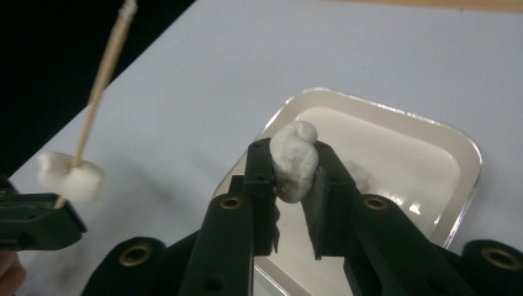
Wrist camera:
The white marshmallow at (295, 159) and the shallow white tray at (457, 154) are 5.9 in apart.
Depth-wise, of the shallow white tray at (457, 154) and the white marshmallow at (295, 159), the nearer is the white marshmallow.
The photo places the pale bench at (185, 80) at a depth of 13.9 in.
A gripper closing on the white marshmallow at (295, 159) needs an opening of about 0.6 in.
